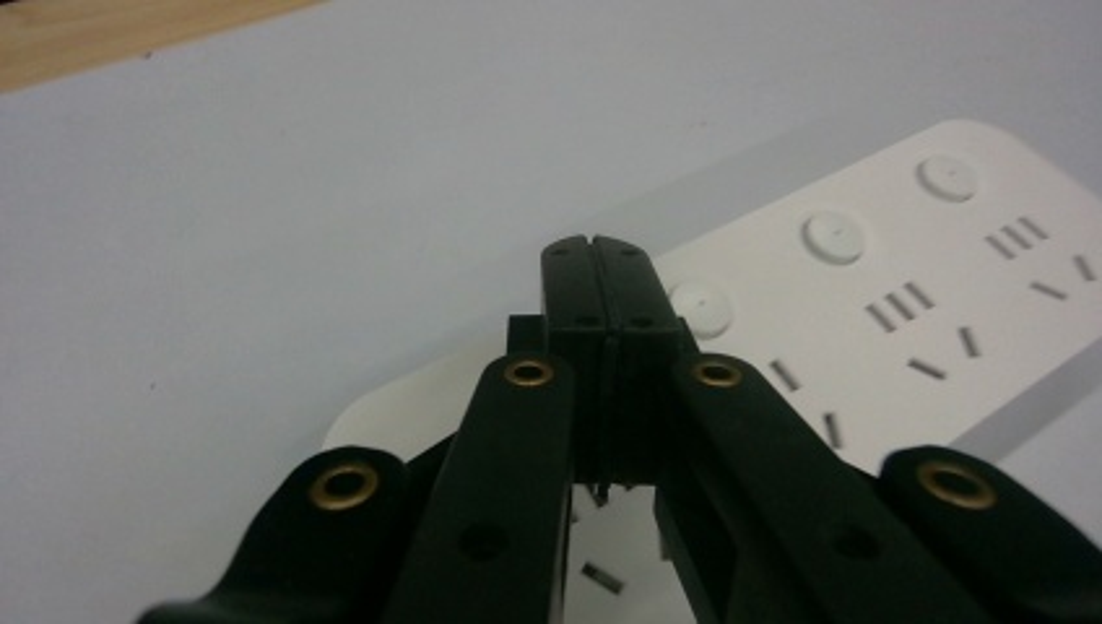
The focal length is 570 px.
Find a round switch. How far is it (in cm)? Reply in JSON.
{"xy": [703, 308], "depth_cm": 13.0}
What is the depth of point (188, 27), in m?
0.25
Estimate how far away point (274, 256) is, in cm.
17.0
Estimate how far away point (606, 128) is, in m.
0.20
